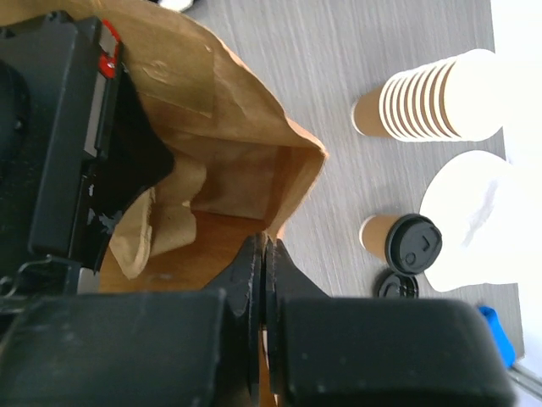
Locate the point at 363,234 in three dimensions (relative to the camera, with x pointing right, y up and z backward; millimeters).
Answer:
(146, -50, -529)

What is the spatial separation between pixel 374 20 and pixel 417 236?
0.334 m

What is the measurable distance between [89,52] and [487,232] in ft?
1.848

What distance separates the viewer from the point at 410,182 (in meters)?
0.563

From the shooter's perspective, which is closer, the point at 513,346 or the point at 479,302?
the point at 479,302

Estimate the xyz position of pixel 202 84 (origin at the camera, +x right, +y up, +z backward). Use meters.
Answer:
(-0.027, 0.047, -0.130)

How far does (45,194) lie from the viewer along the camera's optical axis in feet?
0.248

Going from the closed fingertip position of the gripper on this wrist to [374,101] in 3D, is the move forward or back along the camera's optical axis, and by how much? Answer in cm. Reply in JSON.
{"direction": "forward", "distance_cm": 29.1}

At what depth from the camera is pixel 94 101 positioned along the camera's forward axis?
0.313 feet

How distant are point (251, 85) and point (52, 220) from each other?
0.081 meters

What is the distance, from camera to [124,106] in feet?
0.472

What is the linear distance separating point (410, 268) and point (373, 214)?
12.0 cm

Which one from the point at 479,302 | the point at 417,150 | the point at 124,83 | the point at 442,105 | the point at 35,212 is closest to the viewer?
the point at 35,212

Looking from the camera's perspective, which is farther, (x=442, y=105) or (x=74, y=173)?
(x=442, y=105)

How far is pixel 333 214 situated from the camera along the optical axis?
0.520 meters

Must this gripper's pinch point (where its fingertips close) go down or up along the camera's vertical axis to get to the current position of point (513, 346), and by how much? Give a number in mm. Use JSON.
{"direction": "down", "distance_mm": 289}

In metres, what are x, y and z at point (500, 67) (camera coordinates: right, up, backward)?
(0.233, 0.138, -0.334)

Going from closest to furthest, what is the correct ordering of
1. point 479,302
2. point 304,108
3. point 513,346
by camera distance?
point 304,108 → point 479,302 → point 513,346

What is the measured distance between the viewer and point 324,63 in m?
0.486

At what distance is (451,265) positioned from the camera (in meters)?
0.559

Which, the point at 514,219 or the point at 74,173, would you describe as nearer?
the point at 74,173

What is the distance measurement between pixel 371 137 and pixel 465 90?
204mm

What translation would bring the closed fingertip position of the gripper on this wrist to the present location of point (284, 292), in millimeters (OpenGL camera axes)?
(6, -4, 67)

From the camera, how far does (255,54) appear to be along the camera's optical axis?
1.482 ft

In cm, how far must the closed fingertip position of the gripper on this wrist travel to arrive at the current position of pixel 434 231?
38.1

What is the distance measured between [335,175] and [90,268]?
448 millimetres

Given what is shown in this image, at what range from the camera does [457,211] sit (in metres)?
0.554
